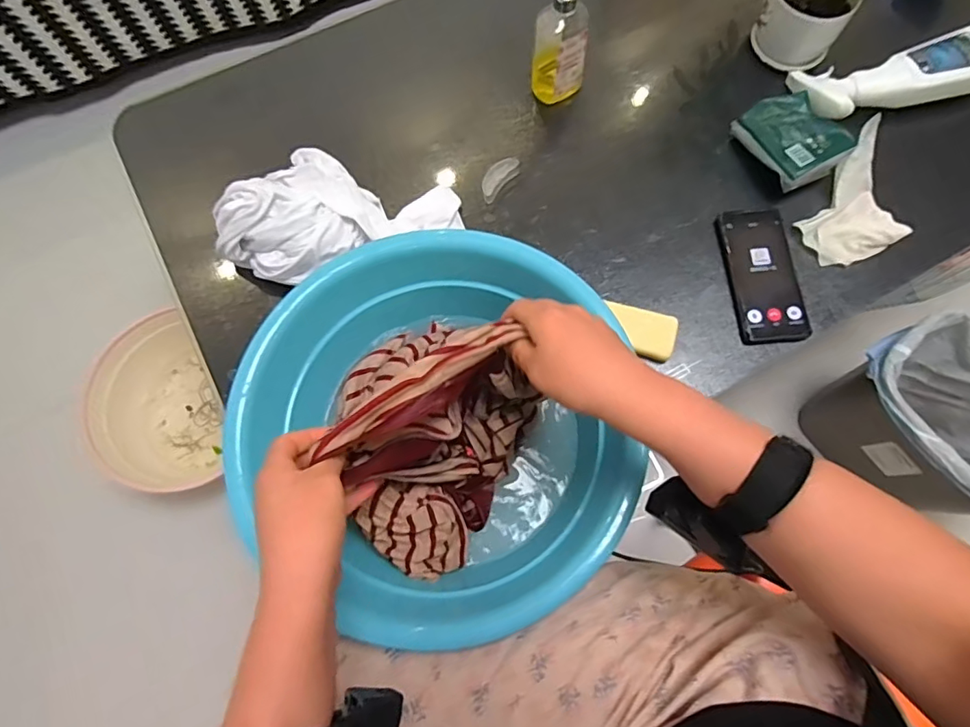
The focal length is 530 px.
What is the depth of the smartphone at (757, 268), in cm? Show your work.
Edges: (747, 211), (778, 343)
Physical size parallel to the image plane ≈ 15.8 cm
Size in the image = √((778 − 747)² + (343 − 211)²) = 136 px
Depth = focal length × physical size ÷ size in the image = 530 × 15.8 ÷ 136 = 61.6 cm
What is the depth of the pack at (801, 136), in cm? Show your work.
Edges: (760, 100), (828, 173)
Physical size parallel to the image plane ≈ 12.0 cm
Size in the image = √((828 − 760)² + (173 − 100)²) = 100 px
Depth = focal length × physical size ÷ size in the image = 530 × 12.0 ÷ 100 = 63.6 cm
